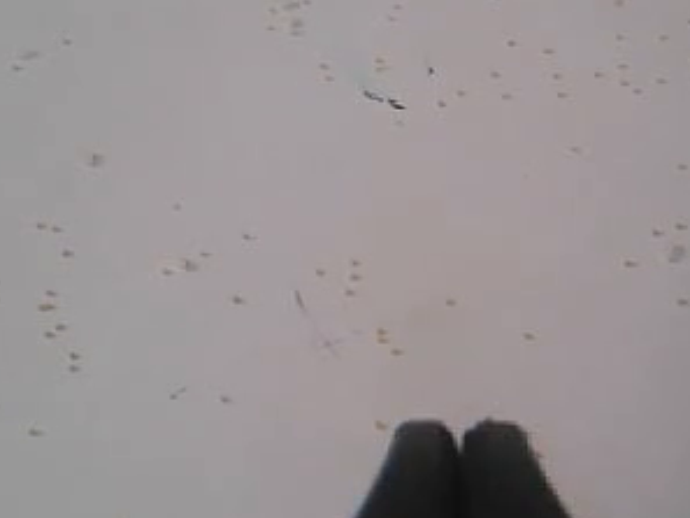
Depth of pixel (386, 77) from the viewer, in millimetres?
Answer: 328mm.
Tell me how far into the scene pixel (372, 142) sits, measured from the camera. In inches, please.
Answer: 12in.
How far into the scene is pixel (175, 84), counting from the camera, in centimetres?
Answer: 34cm.
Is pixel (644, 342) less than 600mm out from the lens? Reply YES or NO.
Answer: YES.
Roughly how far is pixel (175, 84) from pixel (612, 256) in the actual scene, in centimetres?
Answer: 14cm.
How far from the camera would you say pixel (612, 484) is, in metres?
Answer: 0.24m.
